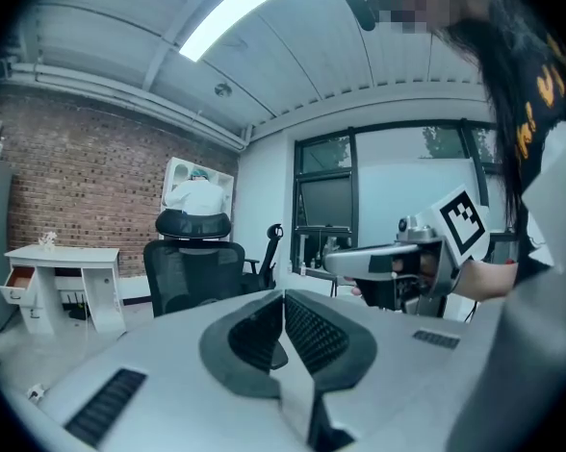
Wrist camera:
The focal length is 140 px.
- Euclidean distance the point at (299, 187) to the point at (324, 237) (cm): 86
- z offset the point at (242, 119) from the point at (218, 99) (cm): 49
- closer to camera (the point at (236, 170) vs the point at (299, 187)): point at (299, 187)
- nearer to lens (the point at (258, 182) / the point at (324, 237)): point at (324, 237)
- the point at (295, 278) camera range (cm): 203
